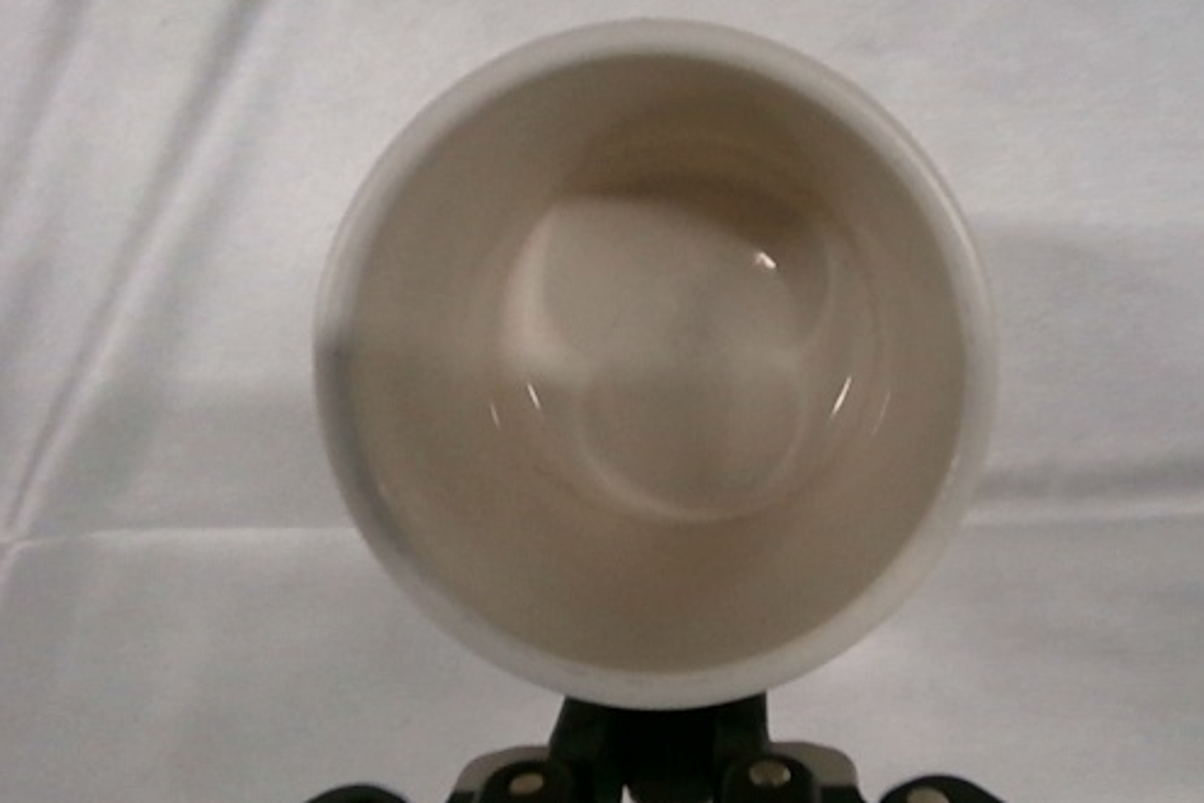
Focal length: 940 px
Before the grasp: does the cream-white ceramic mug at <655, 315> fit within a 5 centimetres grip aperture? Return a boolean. false
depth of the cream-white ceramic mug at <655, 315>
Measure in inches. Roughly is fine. It's roughly 8 inches from the lens.
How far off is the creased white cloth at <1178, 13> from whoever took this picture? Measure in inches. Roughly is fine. It's about 11 inches away.
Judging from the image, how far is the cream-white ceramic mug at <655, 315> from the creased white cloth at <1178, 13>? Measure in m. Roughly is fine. I get 0.19 metres.
